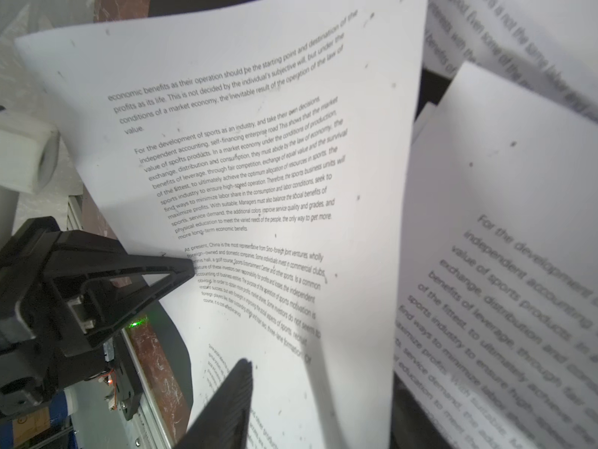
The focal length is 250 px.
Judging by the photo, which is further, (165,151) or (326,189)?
(165,151)

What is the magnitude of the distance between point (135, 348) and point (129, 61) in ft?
1.07

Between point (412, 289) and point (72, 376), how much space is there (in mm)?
440

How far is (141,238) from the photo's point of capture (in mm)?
185

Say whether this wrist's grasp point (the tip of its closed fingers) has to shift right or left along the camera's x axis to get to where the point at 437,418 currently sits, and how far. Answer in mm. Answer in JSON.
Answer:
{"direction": "right", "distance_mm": 53}

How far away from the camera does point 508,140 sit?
79mm

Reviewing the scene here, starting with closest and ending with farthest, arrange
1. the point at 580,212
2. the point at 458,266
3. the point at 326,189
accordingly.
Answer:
the point at 580,212, the point at 458,266, the point at 326,189

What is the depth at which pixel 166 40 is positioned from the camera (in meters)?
0.14

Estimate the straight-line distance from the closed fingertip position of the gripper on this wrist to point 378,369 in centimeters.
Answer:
2.6

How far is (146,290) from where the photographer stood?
0.19 metres

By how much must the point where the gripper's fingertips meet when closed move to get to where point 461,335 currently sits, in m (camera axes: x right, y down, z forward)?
(0.058, -0.012, -0.002)

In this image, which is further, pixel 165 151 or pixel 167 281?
pixel 167 281

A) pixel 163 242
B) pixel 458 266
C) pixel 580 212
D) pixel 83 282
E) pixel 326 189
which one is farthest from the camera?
pixel 163 242

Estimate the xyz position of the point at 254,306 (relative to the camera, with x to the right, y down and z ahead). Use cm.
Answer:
(-2.6, 4.7, 15.4)

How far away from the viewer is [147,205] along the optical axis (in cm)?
18.3

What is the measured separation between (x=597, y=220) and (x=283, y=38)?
13.7 centimetres

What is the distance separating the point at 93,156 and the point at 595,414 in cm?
26.0

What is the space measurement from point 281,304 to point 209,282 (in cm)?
8.2

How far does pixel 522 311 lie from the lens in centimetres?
8.0

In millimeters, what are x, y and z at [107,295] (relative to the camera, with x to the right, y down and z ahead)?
(-136, 47, 186)

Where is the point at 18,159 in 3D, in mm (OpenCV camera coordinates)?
(-133, -29, 126)

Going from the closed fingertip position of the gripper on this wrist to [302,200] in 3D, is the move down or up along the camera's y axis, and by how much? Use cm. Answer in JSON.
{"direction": "up", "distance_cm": 6.2}

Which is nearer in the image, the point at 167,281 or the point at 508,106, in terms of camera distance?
the point at 508,106

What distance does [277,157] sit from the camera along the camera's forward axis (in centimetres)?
13.6

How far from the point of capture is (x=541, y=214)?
7.5 centimetres

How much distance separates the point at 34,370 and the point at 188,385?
0.12 m

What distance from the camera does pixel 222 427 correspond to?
0.07 meters
